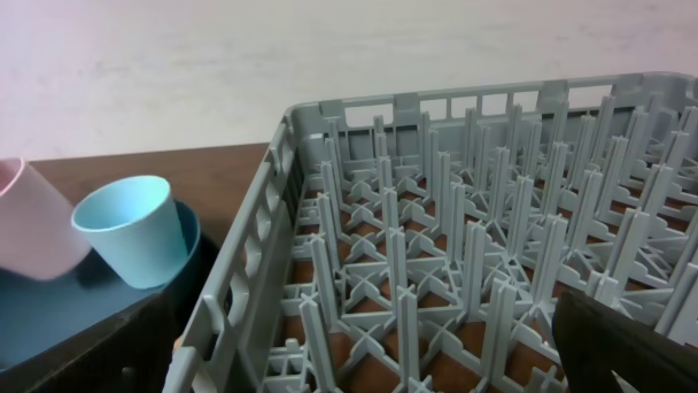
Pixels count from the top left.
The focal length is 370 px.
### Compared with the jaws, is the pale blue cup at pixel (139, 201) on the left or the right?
left

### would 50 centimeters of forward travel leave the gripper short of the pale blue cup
no

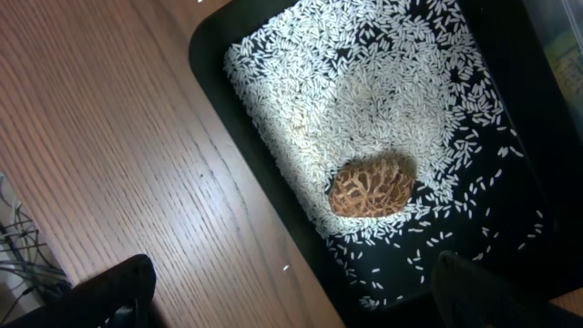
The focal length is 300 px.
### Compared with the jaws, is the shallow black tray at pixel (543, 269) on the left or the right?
right

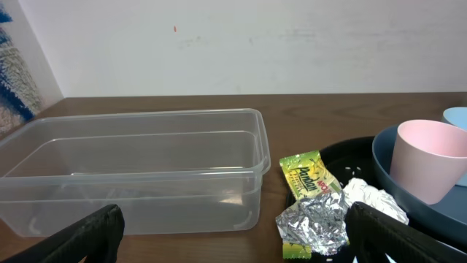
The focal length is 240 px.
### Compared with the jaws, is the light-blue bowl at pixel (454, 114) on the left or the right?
right

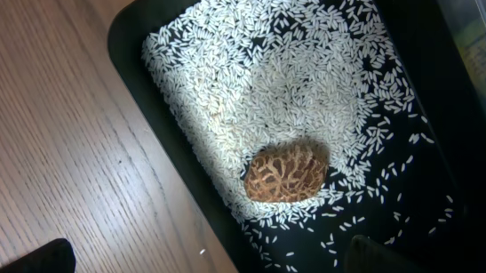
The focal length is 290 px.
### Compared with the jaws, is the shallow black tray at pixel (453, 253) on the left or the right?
right

